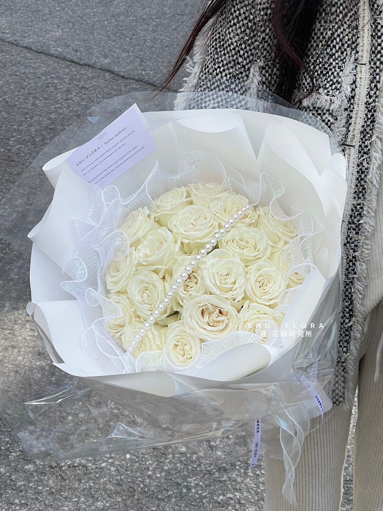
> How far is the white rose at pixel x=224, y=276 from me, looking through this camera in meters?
0.893 m.
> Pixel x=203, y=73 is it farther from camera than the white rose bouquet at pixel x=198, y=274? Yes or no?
Yes.
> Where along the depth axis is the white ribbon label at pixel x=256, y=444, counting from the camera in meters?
0.979 m.
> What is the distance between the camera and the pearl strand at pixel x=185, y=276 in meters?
0.906 m.
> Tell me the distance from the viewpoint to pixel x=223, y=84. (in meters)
1.041 m.
